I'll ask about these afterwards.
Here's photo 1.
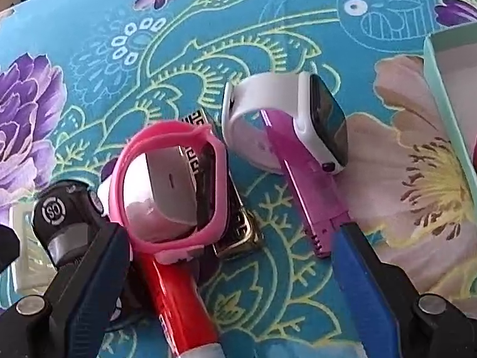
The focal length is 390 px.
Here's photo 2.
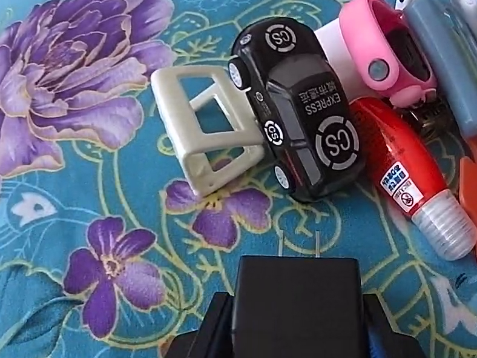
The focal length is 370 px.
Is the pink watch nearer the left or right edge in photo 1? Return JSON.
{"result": "left"}
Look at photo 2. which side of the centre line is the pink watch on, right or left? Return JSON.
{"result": "right"}
